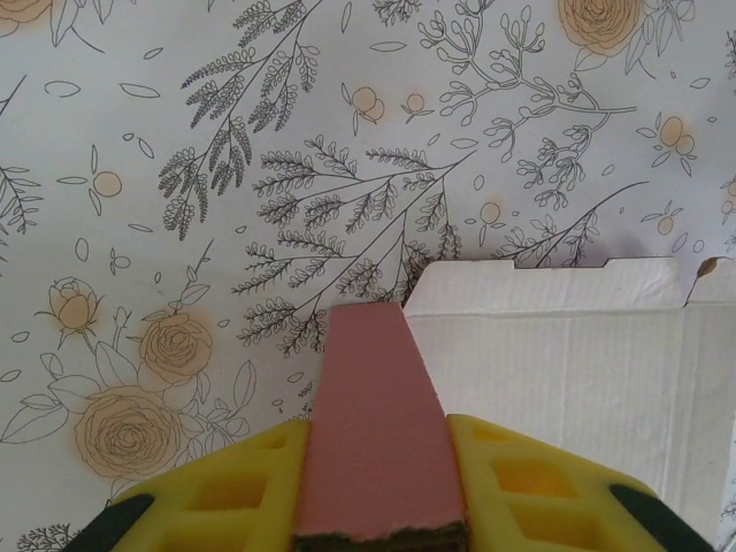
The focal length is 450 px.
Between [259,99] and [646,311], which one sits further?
[646,311]

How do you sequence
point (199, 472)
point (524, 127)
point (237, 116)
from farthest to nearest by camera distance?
point (524, 127), point (237, 116), point (199, 472)

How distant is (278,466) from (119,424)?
0.137 m

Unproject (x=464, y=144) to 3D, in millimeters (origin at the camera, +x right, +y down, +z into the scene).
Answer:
(38, -54, 183)

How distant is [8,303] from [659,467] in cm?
29.0

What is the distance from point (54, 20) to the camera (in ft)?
0.486

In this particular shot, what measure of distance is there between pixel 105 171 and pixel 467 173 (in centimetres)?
13.8

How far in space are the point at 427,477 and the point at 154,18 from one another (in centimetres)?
16.9

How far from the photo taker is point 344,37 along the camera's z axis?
16.7 centimetres

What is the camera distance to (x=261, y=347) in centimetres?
18.2

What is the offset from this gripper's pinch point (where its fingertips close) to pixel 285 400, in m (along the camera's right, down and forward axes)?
(-0.038, 0.018, 0.094)

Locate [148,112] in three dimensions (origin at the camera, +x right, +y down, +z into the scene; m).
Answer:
(-0.080, -0.059, 0.158)

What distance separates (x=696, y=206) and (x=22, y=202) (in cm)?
28.2

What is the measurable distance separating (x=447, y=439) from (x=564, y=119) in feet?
0.525

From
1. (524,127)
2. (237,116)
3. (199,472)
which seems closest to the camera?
(199,472)

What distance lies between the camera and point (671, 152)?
20.2 centimetres

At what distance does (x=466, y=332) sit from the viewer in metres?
0.195

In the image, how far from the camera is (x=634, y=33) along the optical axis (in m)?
0.188

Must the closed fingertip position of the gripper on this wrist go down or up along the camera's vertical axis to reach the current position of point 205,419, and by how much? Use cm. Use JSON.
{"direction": "down", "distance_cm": 2.4}

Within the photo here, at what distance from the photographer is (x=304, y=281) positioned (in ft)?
0.591

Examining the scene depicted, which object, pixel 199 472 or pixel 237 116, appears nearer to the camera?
pixel 199 472

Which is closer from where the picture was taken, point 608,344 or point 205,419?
point 205,419

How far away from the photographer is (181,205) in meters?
0.166

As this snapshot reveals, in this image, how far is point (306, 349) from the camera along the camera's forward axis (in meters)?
0.185

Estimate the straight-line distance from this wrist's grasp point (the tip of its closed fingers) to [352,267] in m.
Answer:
0.098

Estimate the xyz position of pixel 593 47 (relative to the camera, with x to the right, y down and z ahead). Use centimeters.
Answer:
(9.3, -9.6, 18.6)

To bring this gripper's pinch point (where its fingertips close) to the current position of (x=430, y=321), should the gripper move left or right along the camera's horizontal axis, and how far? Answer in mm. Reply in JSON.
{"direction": "right", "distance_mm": 23}
